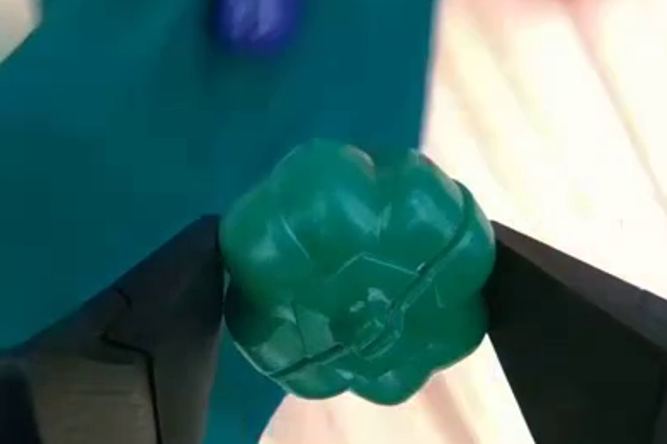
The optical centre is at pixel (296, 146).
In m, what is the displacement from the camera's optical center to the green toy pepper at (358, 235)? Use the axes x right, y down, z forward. (0.010, 0.013, 0.087)
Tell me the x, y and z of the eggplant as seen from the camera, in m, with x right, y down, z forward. (-0.013, -0.057, 0.219)
